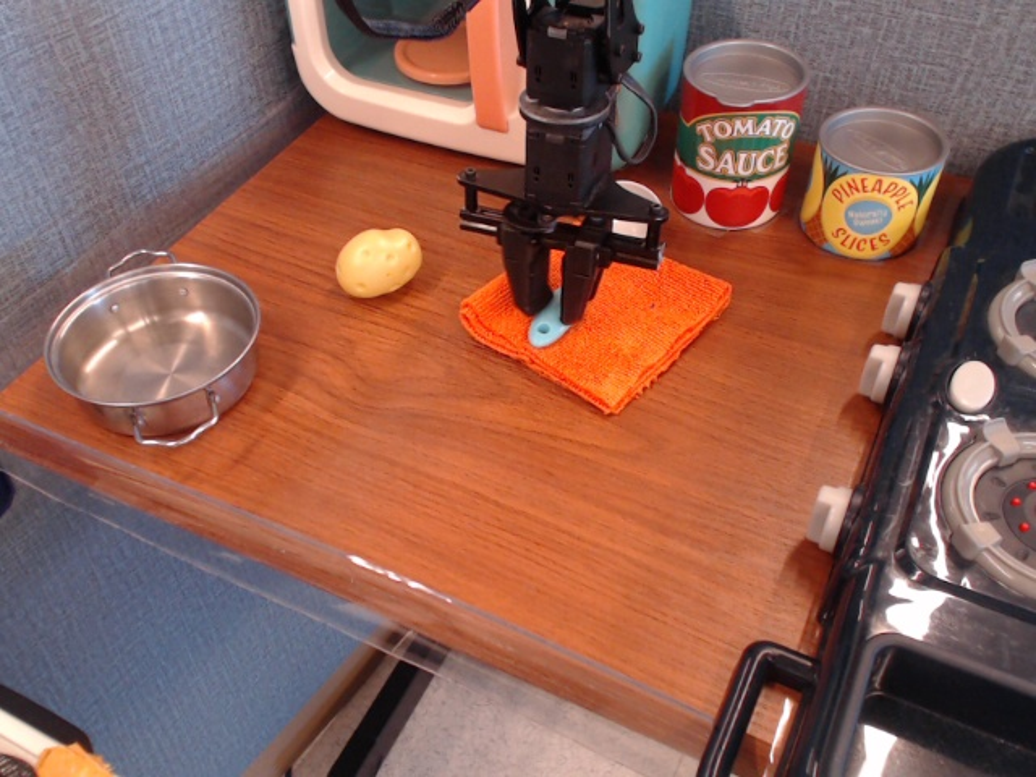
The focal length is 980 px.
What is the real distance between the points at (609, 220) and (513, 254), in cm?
4.9
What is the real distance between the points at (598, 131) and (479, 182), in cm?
6.1
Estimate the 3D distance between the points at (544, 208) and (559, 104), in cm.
5.0
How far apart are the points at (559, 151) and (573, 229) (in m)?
0.045
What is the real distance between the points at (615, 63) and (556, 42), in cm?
2.7
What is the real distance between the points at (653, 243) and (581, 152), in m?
0.055
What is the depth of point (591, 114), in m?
0.418
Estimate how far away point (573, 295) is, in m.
0.474
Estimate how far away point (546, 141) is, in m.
0.433
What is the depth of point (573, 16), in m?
0.412
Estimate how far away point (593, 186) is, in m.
0.456
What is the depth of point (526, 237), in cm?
46.4
